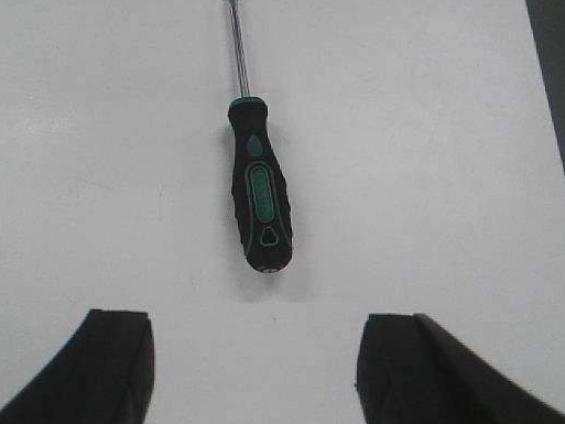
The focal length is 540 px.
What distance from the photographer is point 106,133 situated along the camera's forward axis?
341 mm

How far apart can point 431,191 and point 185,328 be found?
0.543ft

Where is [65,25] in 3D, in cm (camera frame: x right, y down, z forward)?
(-14.7, -12.7, 36.8)

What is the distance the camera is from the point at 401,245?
32.1cm

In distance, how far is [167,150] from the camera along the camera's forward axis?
0.339 meters

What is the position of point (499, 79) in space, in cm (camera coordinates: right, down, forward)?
(14.1, -8.6, 36.4)

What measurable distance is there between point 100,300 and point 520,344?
0.755 ft

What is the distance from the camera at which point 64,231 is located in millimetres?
317

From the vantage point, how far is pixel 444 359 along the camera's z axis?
9.7 centimetres

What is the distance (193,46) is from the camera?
36.7 cm

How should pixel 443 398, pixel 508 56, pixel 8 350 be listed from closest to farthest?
1. pixel 443 398
2. pixel 8 350
3. pixel 508 56

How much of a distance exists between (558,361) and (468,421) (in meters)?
0.251

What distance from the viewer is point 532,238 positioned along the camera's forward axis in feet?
1.067

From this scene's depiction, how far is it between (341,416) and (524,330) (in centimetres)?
11.0

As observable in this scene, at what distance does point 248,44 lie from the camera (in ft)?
1.212

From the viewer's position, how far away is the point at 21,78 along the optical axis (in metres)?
0.352

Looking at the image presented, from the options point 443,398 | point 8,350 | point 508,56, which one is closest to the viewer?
point 443,398

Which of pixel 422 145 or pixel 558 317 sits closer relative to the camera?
pixel 558 317

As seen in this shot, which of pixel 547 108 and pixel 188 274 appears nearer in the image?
pixel 188 274

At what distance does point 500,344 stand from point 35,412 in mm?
274

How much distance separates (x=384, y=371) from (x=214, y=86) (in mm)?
288

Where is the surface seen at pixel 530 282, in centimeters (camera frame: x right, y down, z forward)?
(13.9, 4.0, 31.6)

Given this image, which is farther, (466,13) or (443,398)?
(466,13)
